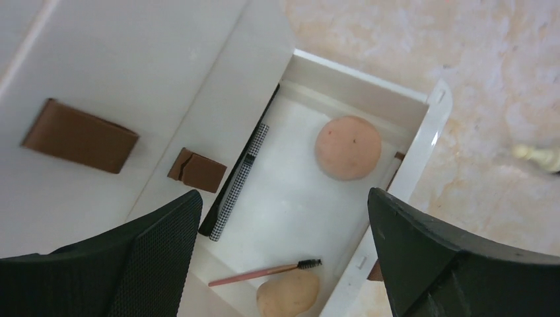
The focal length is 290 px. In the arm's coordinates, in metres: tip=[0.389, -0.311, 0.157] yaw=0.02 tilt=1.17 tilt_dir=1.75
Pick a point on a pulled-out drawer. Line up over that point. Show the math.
Pulled-out drawer: at (422, 141)
Where the gripper would land: (333, 214)
Error right in the image ≈ 0.075 m
Error up in the image ≈ 0.041 m
Image right, in the arm's axes = (cos(yaw), sin(yaw)) = (cos(0.02), sin(0.02)) = (1.000, 0.020)
Image up, in the arm's axes = (-sin(yaw), cos(yaw)) = (-0.020, 1.000)
Move = error right · image right + error up · image up = 0.075 · (1.000, 0.020) + 0.041 · (-0.020, 1.000) = (0.074, 0.043) m
Target = tip + move = (0.389, -0.311) + (0.074, 0.043) = (0.463, -0.268) m
Length of the move = √(0.074² + 0.043²) = 0.086 m
Lined up before the move (within 0.02 m)? 0.086 ≥ 0.02, so no
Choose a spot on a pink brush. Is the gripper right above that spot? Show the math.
Pink brush: at (265, 272)
Where the gripper would land: (333, 214)
Error right in the image ≈ -0.068 m
Error up in the image ≈ -0.053 m
Image right, in the arm's axes = (cos(yaw), sin(yaw)) = (cos(0.02), sin(0.02)) = (1.000, 0.020)
Image up, in the arm's axes = (-sin(yaw), cos(yaw)) = (-0.020, 1.000)
Move = error right · image right + error up · image up = -0.068 · (1.000, 0.020) + (-0.053) · (-0.020, 1.000) = (-0.067, -0.054) m
Target = tip + move = (0.389, -0.311) + (-0.067, -0.054) = (0.322, -0.365) m
Length of the move = √((-0.067)² + (-0.054)²) = 0.086 m
Lined up (within 0.02 m)? 0.086 ≥ 0.02, so no
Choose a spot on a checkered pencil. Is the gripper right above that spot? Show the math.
Checkered pencil: at (240, 178)
Where the gripper would land: (333, 214)
Error right in the image ≈ -0.089 m
Error up in the image ≈ 0.037 m
Image right, in the arm's axes = (cos(yaw), sin(yaw)) = (cos(0.02), sin(0.02)) = (1.000, 0.020)
Image up, in the arm's axes = (-sin(yaw), cos(yaw)) = (-0.020, 1.000)
Move = error right · image right + error up · image up = -0.089 · (1.000, 0.020) + 0.037 · (-0.020, 1.000) = (-0.090, 0.035) m
Target = tip + move = (0.389, -0.311) + (-0.090, 0.035) = (0.299, -0.276) m
Length of the move = √((-0.090)² + 0.035²) = 0.097 m
Lined up (within 0.02 m)? 0.097 ≥ 0.02, so no
